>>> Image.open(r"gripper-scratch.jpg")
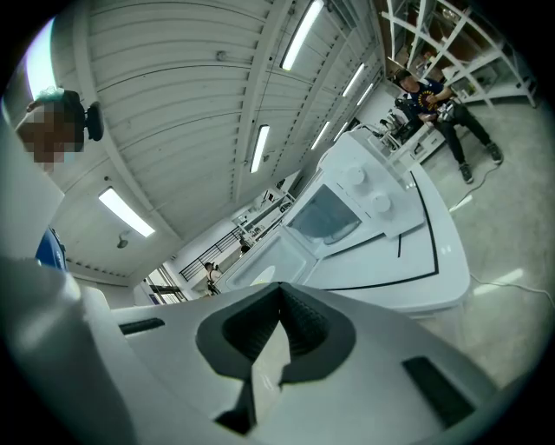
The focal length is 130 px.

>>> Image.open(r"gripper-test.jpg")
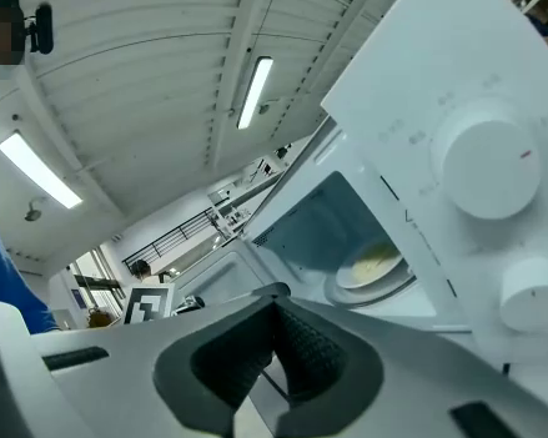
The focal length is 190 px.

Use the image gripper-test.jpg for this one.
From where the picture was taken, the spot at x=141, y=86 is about 1.35 meters away.
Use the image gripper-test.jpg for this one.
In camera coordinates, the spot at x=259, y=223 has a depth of 0.31 meters.
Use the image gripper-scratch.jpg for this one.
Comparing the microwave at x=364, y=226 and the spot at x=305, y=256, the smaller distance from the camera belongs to the microwave at x=364, y=226.
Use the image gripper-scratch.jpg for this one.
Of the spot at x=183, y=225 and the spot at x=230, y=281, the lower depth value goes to the spot at x=230, y=281.
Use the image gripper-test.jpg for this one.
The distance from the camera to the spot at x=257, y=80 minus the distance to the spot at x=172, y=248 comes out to -2.43 meters.
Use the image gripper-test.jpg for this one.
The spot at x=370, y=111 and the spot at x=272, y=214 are 0.19 meters apart.
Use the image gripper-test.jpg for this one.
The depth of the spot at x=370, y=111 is 0.07 meters.
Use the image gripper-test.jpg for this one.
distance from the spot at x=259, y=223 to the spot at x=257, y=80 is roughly 2.27 meters
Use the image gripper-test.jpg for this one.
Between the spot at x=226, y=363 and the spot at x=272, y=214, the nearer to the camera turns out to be the spot at x=226, y=363.
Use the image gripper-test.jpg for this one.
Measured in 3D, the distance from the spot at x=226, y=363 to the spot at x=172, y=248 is 4.95 meters.
